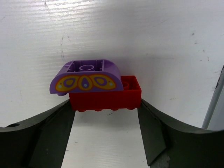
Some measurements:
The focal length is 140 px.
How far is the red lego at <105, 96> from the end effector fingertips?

roughly 28 millimeters

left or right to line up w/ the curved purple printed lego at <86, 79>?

That's left.

